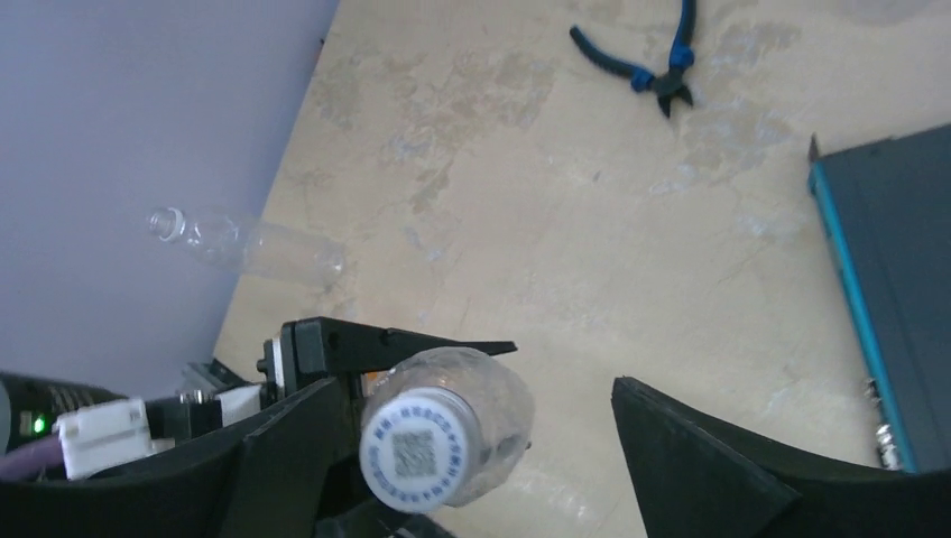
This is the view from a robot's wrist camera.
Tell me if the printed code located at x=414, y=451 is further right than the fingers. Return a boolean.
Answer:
False
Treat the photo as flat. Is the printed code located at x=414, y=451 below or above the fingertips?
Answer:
Below
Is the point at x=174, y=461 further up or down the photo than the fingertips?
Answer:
Down
